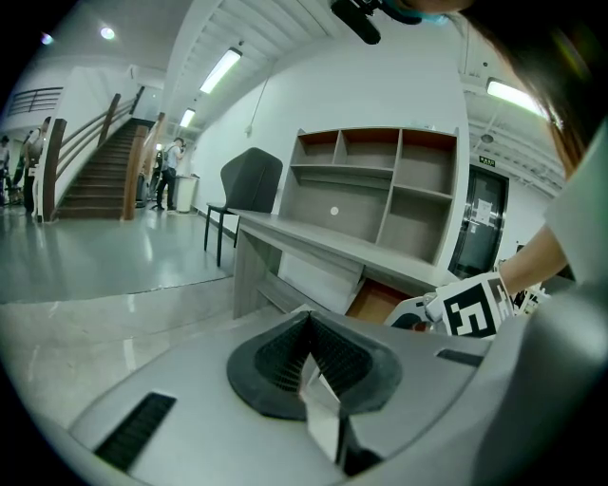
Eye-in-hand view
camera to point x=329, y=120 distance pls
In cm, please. 79.5 centimetres
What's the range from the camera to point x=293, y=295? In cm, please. 79.8 centimetres
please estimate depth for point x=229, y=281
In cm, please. 83.3 centimetres
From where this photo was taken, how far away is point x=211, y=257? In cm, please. 102.1 centimetres
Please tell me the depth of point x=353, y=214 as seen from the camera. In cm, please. 75.3 centimetres
